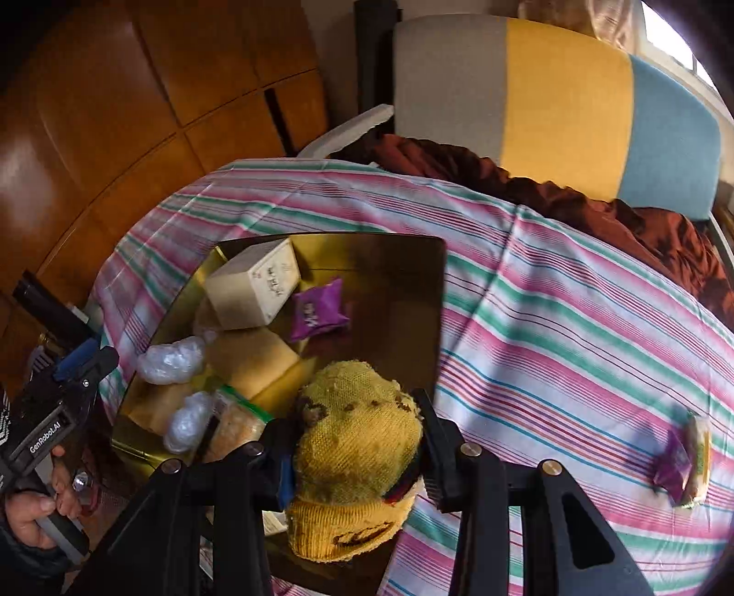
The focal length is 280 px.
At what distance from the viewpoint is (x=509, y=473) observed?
0.068m

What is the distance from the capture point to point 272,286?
0.795 ft

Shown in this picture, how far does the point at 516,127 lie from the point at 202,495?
924 mm

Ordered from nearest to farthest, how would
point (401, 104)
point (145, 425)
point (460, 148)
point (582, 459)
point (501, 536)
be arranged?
point (501, 536), point (582, 459), point (145, 425), point (460, 148), point (401, 104)

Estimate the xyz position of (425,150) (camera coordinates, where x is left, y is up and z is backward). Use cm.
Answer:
(-12.1, 32.1, -45.4)

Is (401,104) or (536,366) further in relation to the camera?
(401,104)

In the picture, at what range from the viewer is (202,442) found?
181 millimetres

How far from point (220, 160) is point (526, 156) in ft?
3.321

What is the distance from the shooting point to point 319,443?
7.7 centimetres

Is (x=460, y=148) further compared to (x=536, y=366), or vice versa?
(x=460, y=148)

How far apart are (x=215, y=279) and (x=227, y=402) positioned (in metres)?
0.101

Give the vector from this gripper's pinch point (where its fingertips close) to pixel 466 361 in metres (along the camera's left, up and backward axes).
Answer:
(-0.085, 0.003, -0.089)

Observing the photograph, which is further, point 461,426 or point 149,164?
point 149,164

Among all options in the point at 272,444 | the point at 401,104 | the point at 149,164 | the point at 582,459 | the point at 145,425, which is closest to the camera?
the point at 272,444

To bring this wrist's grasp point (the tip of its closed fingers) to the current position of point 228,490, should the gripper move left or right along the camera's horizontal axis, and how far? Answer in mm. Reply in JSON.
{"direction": "left", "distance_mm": 35}

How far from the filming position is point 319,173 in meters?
0.459

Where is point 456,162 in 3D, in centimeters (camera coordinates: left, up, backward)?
(-17.1, 28.2, -42.7)

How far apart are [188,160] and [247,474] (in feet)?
3.345

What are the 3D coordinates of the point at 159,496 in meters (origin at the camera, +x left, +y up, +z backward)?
(0.053, -0.046, -0.048)

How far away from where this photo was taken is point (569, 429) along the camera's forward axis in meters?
0.166

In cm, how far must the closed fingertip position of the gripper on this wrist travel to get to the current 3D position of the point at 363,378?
3.9

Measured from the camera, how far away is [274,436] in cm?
8.4

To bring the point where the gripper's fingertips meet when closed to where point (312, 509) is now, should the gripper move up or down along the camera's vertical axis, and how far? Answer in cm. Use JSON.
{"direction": "down", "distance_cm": 2.5}

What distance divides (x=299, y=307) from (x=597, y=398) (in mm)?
284

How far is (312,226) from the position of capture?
14.47 inches

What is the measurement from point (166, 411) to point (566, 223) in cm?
51.6

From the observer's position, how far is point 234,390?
20.8 cm
